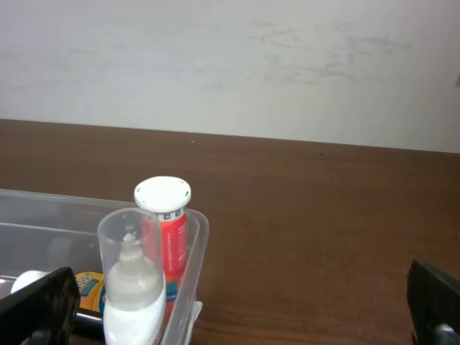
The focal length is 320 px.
Prompt: I need to line up with the white bottle at pixel (x=134, y=276). How far sideways?
[A] right 48 millimetres [B] left 48 millimetres
Response: [B] left 48 millimetres

Prompt: I need to line up with the container at pixel (x=0, y=233). How far sideways?
[A] right 202 millimetres [B] left 202 millimetres
Response: [B] left 202 millimetres

Prompt: Would the hand remain short of the container at pixel (x=0, y=233) following a 88 millimetres forward move along its axis?
[A] Yes [B] No
Response: [A] Yes

Prompt: What is the forward (approach-axis) distance from the jaw tips to the white bottle at pixel (x=134, y=276)?
[A] 48 millimetres [B] 33 millimetres
Response: [A] 48 millimetres

